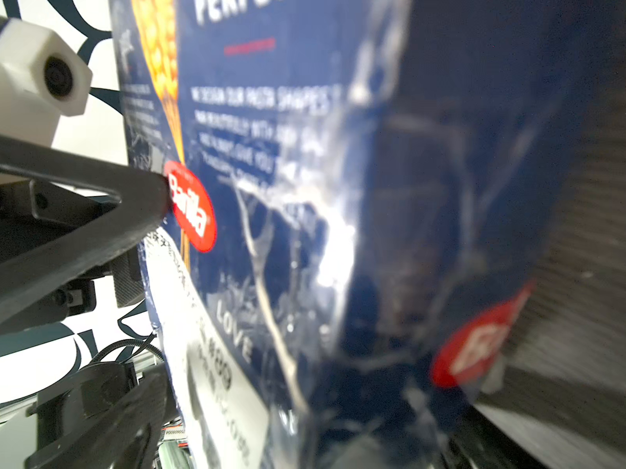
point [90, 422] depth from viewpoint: 24.6 cm.
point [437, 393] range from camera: 6.1 cm.
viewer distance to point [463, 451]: 7.2 cm.
